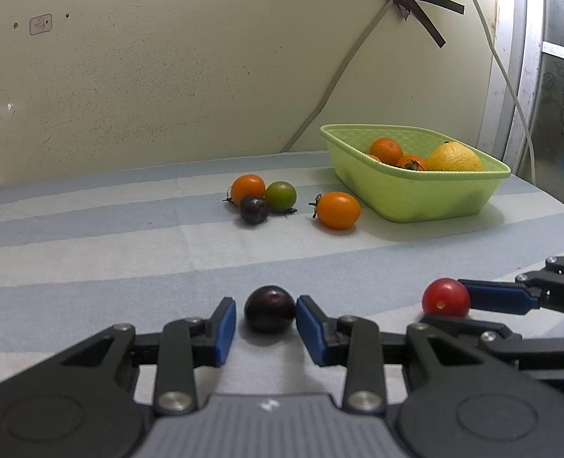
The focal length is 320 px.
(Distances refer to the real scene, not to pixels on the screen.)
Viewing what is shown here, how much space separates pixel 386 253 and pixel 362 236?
2.8cm

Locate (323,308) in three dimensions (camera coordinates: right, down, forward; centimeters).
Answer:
(2.5, 4.8, 18.9)

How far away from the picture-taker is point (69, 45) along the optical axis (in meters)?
0.293

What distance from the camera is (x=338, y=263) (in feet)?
0.747

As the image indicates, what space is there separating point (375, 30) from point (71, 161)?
1.586ft

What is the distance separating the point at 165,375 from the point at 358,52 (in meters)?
0.482

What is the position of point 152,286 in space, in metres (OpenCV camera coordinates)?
(-0.086, 0.038, 0.200)

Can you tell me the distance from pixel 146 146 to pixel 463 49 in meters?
0.570

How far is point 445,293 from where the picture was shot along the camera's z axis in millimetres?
157

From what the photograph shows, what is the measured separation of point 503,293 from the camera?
0.490 ft

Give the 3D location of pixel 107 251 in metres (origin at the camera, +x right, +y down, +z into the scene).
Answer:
(-0.139, 0.018, 0.230)

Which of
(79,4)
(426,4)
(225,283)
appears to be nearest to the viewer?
(225,283)

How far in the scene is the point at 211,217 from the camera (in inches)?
10.94

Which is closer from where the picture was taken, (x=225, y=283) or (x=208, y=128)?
(x=225, y=283)

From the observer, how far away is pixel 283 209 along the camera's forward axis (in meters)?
0.285

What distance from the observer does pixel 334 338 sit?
0.334 ft

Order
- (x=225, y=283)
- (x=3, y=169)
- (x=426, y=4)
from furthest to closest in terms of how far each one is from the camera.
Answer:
(x=426, y=4), (x=3, y=169), (x=225, y=283)

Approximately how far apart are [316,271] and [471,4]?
59.0 centimetres

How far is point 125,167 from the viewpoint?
0.406 metres

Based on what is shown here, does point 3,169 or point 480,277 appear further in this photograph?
point 3,169

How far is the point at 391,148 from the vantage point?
36.3 cm

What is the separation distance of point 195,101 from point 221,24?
0.362 feet

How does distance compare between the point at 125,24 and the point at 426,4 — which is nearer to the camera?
the point at 125,24
